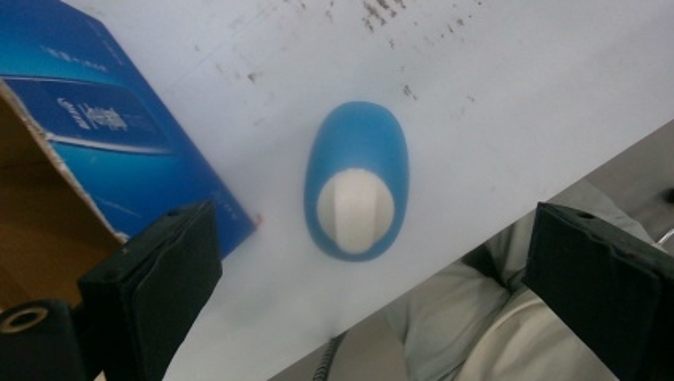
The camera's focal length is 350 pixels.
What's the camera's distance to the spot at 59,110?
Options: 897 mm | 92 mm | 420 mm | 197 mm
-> 197 mm
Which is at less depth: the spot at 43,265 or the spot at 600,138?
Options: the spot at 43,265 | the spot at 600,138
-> the spot at 43,265
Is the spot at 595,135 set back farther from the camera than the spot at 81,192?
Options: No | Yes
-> Yes
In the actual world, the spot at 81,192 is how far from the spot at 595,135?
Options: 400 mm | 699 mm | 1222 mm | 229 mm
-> 400 mm
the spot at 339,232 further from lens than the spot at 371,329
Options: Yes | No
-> No
